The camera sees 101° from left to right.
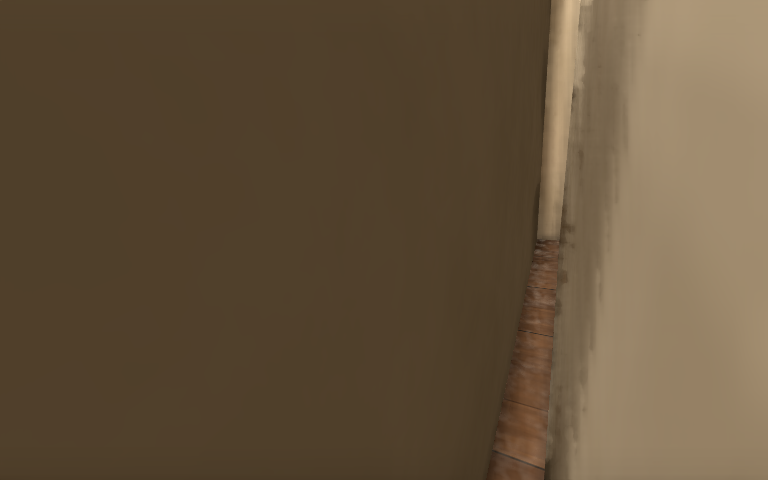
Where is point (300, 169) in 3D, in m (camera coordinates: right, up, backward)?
(-0.031, 0.027, -0.120)

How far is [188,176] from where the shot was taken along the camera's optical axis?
0.277 ft

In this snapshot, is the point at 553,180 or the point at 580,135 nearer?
the point at 580,135

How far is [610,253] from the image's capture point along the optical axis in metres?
0.089

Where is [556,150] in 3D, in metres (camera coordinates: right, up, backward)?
(0.774, 0.402, -1.436)

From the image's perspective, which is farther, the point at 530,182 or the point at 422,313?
the point at 530,182

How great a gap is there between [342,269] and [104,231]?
9.1 cm

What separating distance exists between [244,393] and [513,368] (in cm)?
92.1

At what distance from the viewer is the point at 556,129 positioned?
1405 millimetres

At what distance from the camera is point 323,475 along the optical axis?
148mm

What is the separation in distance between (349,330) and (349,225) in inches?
2.05

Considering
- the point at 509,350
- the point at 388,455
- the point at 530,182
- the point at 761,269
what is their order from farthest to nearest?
the point at 530,182, the point at 509,350, the point at 388,455, the point at 761,269

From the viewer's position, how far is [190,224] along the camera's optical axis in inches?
3.38

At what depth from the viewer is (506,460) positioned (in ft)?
2.161

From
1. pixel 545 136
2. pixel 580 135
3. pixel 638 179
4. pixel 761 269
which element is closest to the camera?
pixel 761 269

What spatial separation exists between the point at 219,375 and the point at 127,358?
0.090ft

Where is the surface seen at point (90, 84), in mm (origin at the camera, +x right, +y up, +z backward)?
(-60, 32, -66)

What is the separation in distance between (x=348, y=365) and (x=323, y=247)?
6.5 centimetres

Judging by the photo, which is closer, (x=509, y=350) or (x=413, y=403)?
(x=413, y=403)

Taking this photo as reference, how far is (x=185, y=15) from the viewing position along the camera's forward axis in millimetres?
81

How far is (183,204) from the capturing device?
84 mm

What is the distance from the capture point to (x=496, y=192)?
0.493m

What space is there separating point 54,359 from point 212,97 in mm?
70
